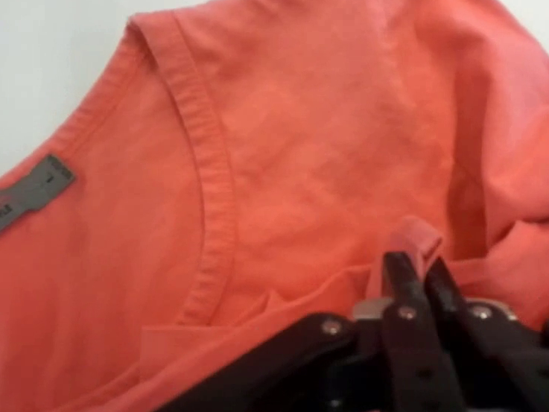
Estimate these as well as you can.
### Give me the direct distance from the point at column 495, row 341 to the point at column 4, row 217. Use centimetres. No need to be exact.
18

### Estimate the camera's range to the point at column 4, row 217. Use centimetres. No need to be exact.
21

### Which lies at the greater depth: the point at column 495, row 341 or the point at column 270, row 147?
point at column 270, row 147

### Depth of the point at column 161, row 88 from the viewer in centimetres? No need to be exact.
21

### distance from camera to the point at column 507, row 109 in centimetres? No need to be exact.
19

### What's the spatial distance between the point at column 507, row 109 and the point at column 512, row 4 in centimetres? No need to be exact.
6

